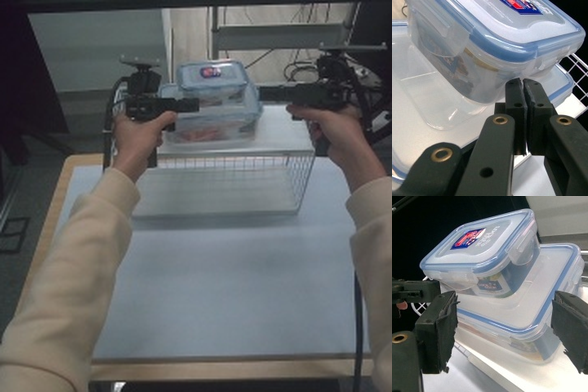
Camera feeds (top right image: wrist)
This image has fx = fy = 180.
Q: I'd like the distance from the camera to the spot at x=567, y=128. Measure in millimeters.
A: Its depth is about 68 mm.
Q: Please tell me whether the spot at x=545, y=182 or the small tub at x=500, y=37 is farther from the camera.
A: It's the spot at x=545, y=182.
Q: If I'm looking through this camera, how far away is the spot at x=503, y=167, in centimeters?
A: 5.3 cm from the camera.
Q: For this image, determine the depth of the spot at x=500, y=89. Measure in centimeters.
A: Estimated at 14.7 cm.
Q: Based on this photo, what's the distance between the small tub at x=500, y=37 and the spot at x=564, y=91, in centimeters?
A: Just about 10.5 cm.
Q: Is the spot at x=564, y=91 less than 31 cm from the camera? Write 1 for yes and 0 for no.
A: 1
